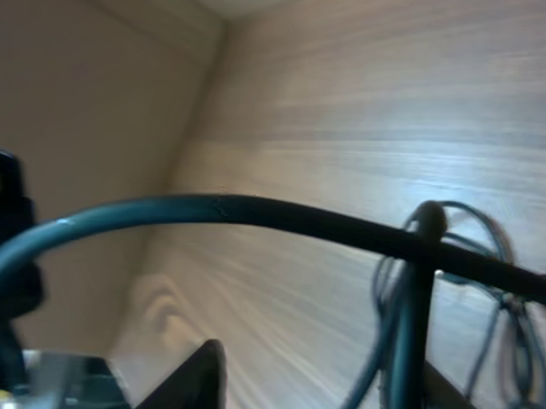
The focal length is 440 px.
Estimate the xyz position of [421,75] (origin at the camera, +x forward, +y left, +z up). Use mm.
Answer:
(488, -173, 149)

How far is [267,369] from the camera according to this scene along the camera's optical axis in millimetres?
561

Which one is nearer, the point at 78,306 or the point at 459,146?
the point at 459,146

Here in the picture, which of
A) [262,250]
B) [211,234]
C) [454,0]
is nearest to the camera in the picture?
[454,0]

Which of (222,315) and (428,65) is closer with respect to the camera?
(428,65)

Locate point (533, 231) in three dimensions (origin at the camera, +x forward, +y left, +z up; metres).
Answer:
(0.348, -0.219, -0.023)

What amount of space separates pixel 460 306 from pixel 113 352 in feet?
2.643

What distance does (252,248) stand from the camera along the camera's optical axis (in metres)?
0.659

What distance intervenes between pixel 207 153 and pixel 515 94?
59.2 centimetres

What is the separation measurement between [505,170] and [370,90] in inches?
8.73

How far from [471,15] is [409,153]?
165 millimetres

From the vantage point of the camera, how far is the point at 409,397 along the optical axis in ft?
0.240

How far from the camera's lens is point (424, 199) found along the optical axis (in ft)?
1.450

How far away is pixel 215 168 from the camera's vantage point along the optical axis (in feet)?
2.699

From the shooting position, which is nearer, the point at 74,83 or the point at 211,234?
the point at 211,234

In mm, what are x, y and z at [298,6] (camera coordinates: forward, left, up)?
(747, -46, 344)

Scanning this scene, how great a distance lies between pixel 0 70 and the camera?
2.563 feet

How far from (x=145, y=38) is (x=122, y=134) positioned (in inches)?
7.87

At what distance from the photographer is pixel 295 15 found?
743mm

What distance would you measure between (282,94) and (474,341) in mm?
484

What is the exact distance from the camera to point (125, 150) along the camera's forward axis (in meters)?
0.913

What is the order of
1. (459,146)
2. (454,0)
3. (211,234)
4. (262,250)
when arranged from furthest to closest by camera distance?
(211,234) → (262,250) → (454,0) → (459,146)

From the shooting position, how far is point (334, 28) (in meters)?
0.645
